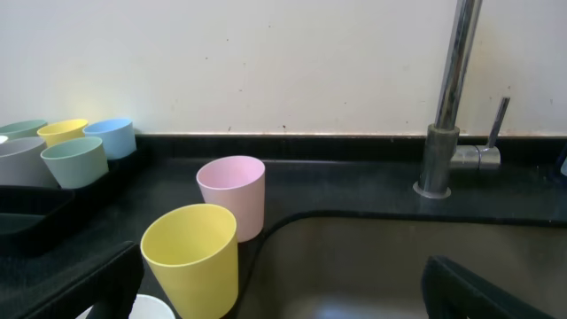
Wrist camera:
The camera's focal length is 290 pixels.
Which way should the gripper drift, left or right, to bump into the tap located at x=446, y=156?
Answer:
Right
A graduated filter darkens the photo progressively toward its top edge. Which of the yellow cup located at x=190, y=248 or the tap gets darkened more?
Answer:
The tap
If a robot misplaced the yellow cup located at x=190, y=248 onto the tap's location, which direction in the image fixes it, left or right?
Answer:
Left
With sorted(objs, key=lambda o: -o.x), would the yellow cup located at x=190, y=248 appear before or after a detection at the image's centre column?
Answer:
After
